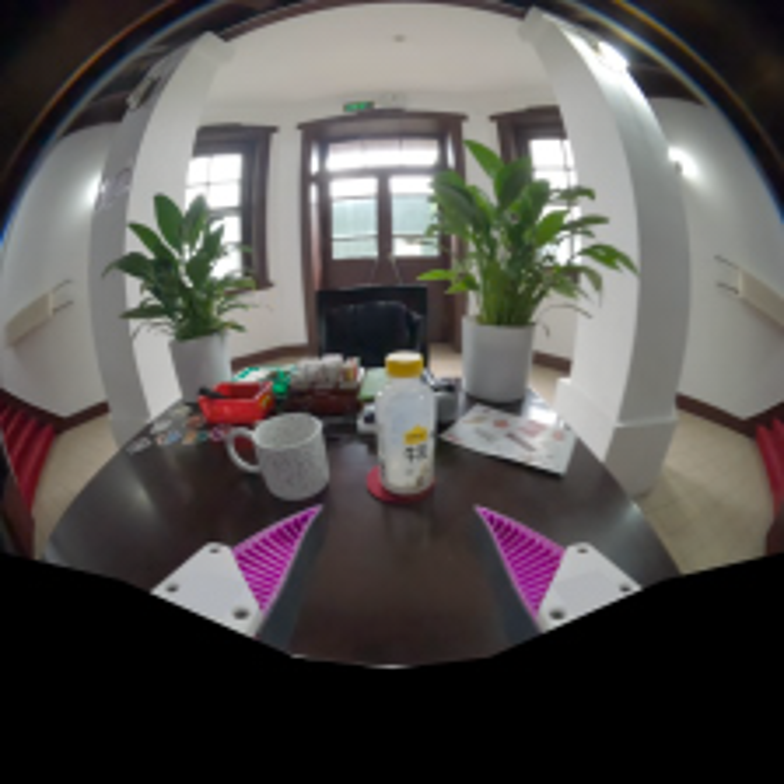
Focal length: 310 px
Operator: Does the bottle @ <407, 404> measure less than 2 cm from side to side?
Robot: no
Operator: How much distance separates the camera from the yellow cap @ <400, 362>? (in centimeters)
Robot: The camera is 31.0 cm from the yellow cap @ <400, 362>.
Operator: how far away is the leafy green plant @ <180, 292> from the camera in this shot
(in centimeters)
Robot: Close to 51.6 cm.
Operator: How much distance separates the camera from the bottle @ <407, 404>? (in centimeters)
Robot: 31.6 cm, roughly.
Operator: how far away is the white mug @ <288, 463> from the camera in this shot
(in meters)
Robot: Roughly 0.338 m from the viewpoint.
